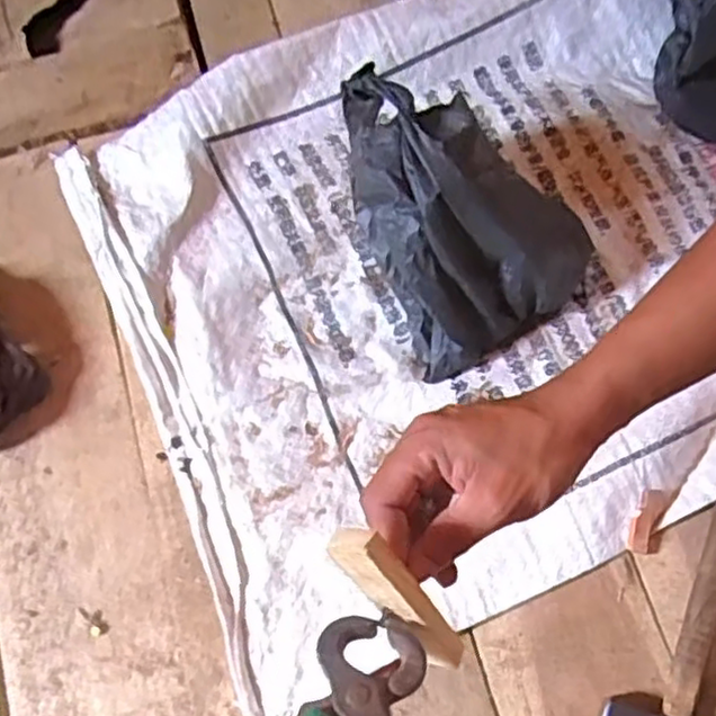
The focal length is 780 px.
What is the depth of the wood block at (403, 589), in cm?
36.7
